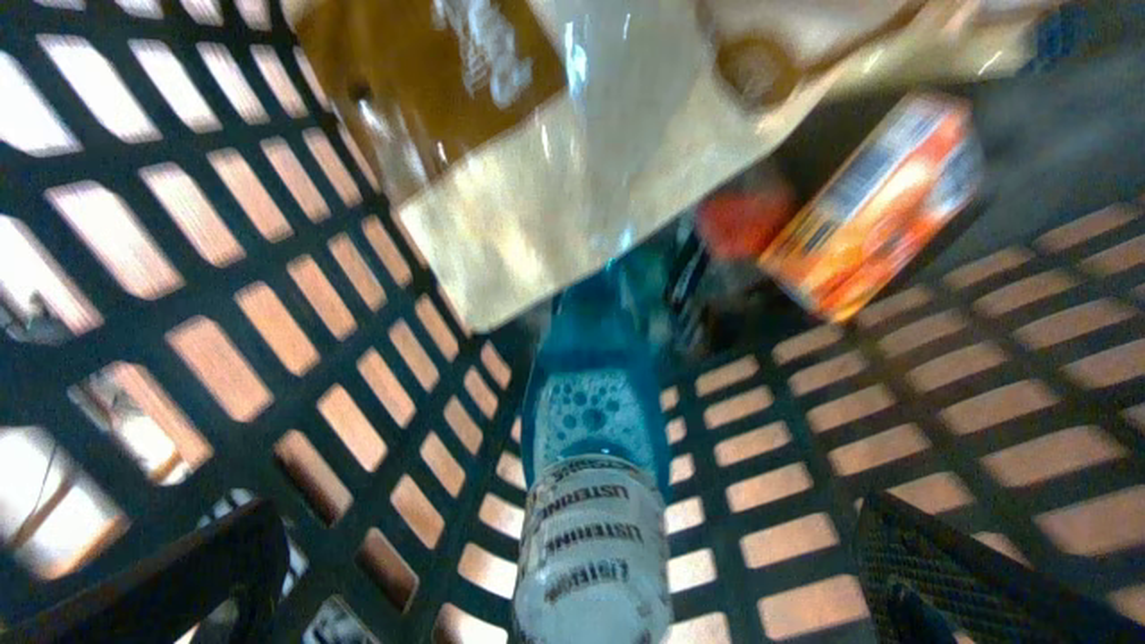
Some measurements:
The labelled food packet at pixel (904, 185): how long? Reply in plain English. 100 millimetres end to end.
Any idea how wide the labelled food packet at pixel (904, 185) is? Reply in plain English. Around 44 millimetres, I'd say.
